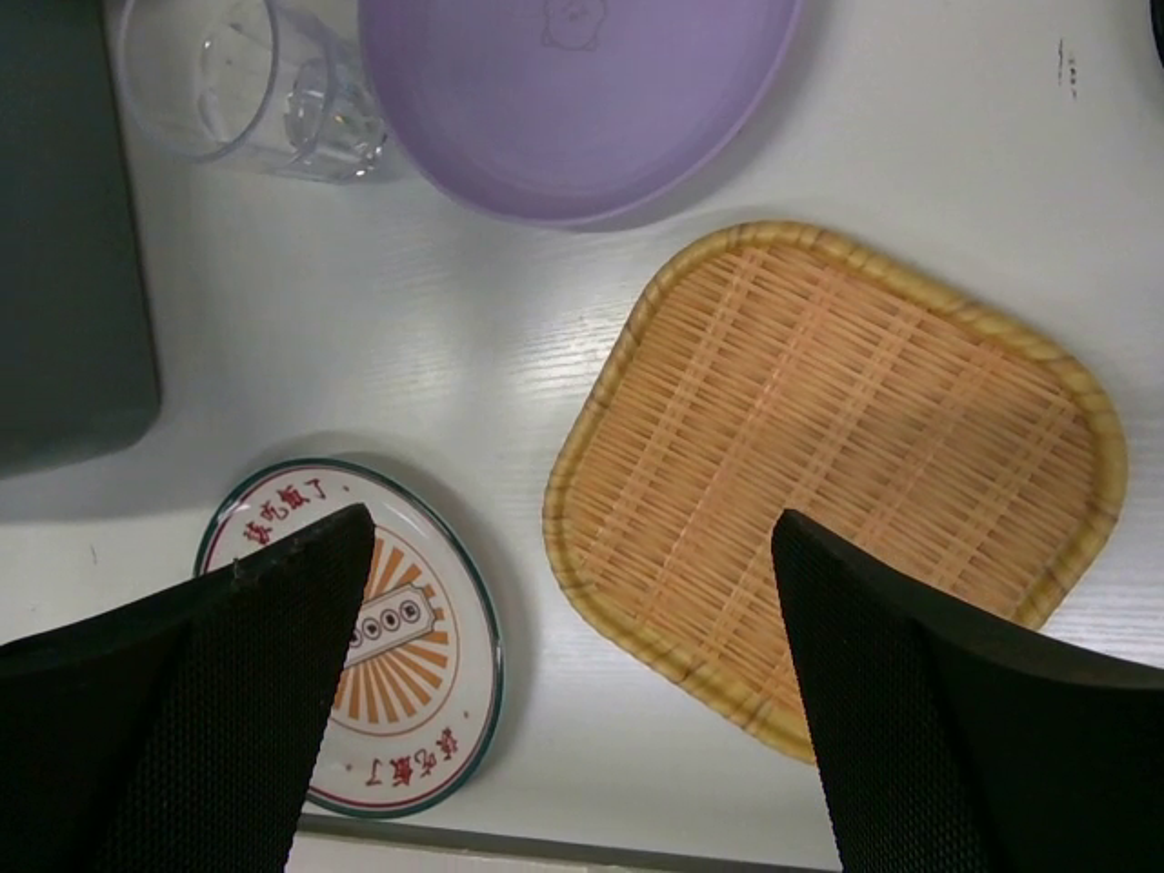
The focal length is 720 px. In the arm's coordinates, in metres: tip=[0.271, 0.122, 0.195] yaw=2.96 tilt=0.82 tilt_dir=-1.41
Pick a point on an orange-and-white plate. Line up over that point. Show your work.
Orange-and-white plate: pixel (364, 655)
Spot straight below the gripper: (725, 433)
Error right in the image ≈ -0.196 m
Error up in the image ≈ -0.130 m
Image right, in the arm's axes = (cos(yaw), sin(yaw)) = (cos(2.96), sin(2.96)) = (-0.984, 0.181)
Image up, in the arm's axes = (-sin(yaw), cos(yaw)) = (-0.181, -0.984)
Move = error right * image right + error up * image up = -0.196 * (-0.984, 0.181) + (-0.130) * (-0.181, -0.984) = (0.216, 0.092) m
Target = tip + move = (0.271, 0.122) + (0.216, 0.092) = (0.487, 0.214) m
Distance to move = sqrt(0.216^2 + 0.092^2) = 0.235 m
Lined up already (within 0.02 m)? 0.235 >= 0.02, so no
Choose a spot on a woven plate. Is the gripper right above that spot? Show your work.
Woven plate: pixel (837, 455)
Spot straight below the gripper: (725, 433)
Error right in the image ≈ 0.046 m
Error up in the image ≈ -0.008 m
Image right, in the arm's axes = (cos(yaw), sin(yaw)) = (cos(2.96), sin(2.96)) = (-0.984, 0.181)
Image up, in the arm's axes = (-sin(yaw), cos(yaw)) = (-0.181, -0.984)
Move = error right * image right + error up * image up = 0.046 * (-0.984, 0.181) + (-0.008) * (-0.181, -0.984) = (-0.044, 0.016) m
Target = tip + move = (0.271, 0.122) + (-0.044, 0.016) = (0.227, 0.138) m
Distance to move = sqrt((-0.044)^2 + 0.016^2) = 0.047 m
Lined up (within 0.02 m)? 0.047 >= 0.02, so no
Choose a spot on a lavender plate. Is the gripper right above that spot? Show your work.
Lavender plate: pixel (573, 91)
Spot straight below the gripper: (725, 433)
Error right in the image ≈ -0.070 m
Error up in the image ≈ 0.151 m
Image right, in the arm's axes = (cos(yaw), sin(yaw)) = (cos(2.96), sin(2.96)) = (-0.984, 0.181)
Image up, in the arm's axes = (-sin(yaw), cos(yaw)) = (-0.181, -0.984)
Move = error right * image right + error up * image up = -0.070 * (-0.984, 0.181) + 0.151 * (-0.181, -0.984) = (0.042, -0.161) m
Target = tip + move = (0.271, 0.122) + (0.042, -0.161) = (0.313, -0.039) m
Distance to move = sqrt(0.042^2 + (-0.161)^2) = 0.166 m
Lined up (within 0.02 m)? 0.166 >= 0.02, so no
